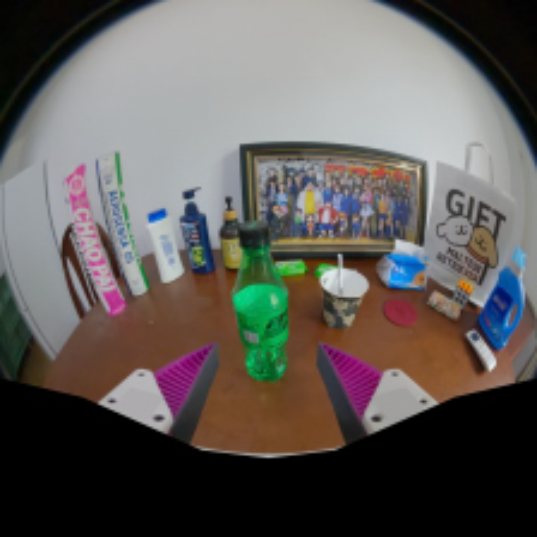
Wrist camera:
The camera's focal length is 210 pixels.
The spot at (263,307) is 16.6 cm above the work surface.
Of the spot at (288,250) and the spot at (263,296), the spot at (263,296) is higher.
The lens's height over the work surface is 31.2 cm.
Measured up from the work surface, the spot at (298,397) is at 0.0 cm.
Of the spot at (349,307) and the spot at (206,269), the spot at (206,269) is lower.
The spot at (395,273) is 4.5 cm above the work surface.
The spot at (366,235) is 7.5 cm above the work surface.
